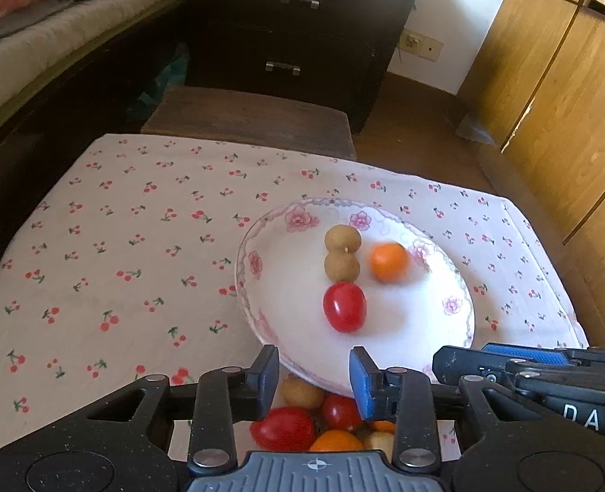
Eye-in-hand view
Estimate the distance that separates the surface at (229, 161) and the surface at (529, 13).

I get 117.0 cm.

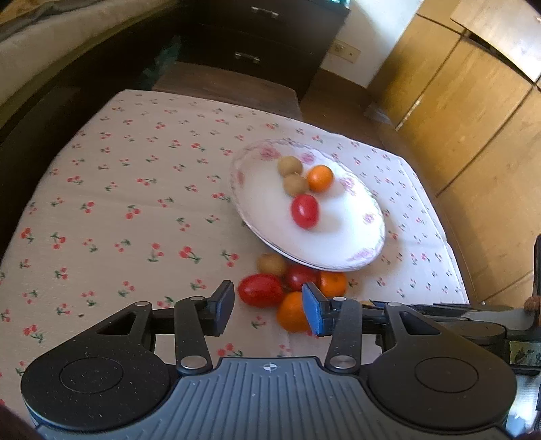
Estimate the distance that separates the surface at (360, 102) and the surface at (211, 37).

I get 96.4 cm.

